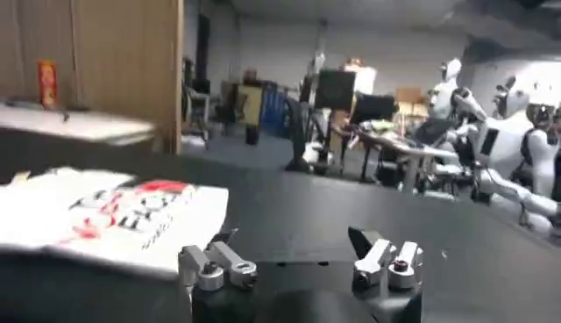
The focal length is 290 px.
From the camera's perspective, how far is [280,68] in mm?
6975

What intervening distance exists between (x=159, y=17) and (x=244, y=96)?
5.519m

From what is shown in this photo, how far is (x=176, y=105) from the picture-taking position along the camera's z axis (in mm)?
1204

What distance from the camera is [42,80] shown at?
134.4cm

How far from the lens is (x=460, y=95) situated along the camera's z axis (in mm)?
2652

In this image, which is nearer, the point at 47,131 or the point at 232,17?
the point at 47,131

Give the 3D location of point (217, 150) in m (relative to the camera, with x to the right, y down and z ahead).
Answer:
(-1.025, -0.233, 4.534)

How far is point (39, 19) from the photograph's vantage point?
56.57 inches

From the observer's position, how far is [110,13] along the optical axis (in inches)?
56.97

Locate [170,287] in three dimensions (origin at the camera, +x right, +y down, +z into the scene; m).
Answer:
(-0.111, 0.120, 0.280)

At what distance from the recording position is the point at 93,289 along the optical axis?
265 mm

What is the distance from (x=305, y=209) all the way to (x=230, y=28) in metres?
7.436

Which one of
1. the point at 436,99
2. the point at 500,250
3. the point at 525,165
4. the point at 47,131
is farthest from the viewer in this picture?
the point at 436,99

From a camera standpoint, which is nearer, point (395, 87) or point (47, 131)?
point (47, 131)

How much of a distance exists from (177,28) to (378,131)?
5.469 ft

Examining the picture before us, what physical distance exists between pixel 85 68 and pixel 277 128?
5.741 meters

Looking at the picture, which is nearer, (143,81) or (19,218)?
(19,218)

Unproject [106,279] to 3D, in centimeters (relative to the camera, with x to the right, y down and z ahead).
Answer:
(-17.4, 11.3, 27.9)

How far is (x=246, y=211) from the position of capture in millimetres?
494

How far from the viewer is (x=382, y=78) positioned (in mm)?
6691

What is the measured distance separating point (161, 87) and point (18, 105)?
2.035 feet

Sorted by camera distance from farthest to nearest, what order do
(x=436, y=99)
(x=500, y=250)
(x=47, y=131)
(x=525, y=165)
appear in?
(x=436, y=99) > (x=525, y=165) > (x=47, y=131) > (x=500, y=250)

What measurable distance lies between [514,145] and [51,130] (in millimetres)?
2237
